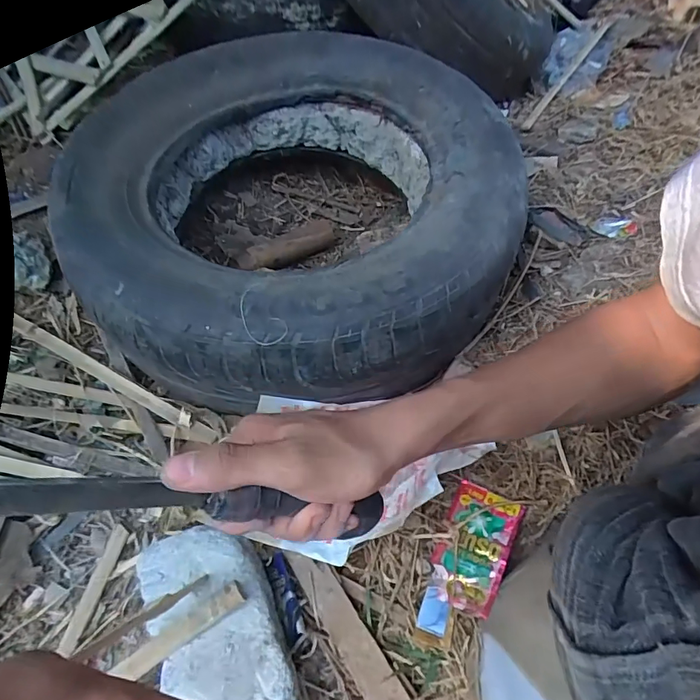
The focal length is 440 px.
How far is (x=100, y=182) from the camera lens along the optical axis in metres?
0.544

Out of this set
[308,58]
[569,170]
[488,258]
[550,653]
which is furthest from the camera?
[569,170]

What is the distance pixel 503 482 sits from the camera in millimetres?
509

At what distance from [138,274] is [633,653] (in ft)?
1.574

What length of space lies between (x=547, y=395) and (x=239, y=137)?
67.7cm

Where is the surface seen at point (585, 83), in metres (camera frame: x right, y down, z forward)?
(0.518, -0.586, 0.971)

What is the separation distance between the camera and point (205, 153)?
2.320ft

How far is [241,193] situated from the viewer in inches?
32.33

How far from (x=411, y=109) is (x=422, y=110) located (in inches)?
0.75

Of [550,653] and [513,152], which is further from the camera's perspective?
[513,152]

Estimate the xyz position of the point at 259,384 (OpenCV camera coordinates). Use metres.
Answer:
(-0.095, 0.036, 0.458)

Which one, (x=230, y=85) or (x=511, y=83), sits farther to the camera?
(x=511, y=83)

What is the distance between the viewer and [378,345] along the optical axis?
44.1 centimetres

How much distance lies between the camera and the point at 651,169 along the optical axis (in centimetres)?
76.3

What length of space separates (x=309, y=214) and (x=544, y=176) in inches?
17.28

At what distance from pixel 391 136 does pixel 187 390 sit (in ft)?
1.587

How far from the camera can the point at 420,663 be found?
0.420 m

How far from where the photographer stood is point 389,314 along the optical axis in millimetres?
434

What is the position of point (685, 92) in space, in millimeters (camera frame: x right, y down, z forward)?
(664, -509, 873)

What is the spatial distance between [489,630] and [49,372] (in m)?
0.613

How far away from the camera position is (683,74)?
0.927 m

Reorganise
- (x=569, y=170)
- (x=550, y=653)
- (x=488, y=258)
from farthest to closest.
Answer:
(x=569, y=170) > (x=488, y=258) > (x=550, y=653)

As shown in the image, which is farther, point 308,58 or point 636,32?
point 636,32
